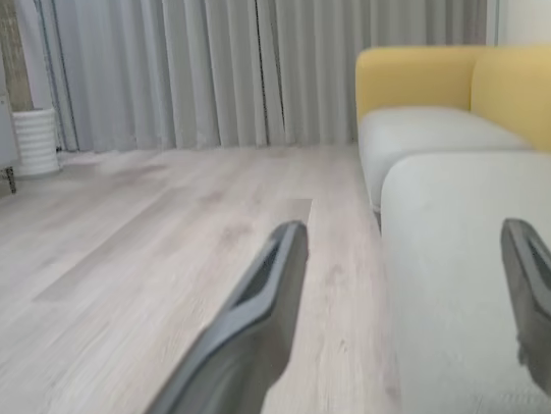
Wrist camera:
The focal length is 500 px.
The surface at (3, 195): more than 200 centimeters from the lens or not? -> yes
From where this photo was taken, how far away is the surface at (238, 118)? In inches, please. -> approximately 142.5 inches
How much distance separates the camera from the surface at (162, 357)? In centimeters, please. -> approximately 120.4 centimeters
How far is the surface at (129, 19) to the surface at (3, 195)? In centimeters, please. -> approximately 144.1 centimeters
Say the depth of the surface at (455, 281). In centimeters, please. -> approximately 65.3 centimeters
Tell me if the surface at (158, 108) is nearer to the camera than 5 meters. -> yes
